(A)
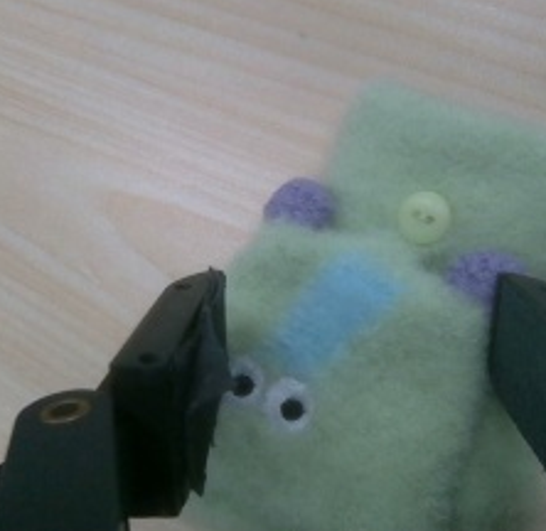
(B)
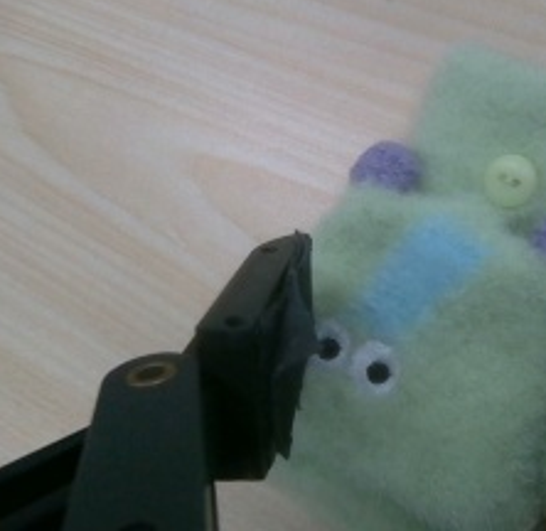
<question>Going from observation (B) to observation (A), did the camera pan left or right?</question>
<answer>right</answer>
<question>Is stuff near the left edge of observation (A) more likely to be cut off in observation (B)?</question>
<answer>no</answer>
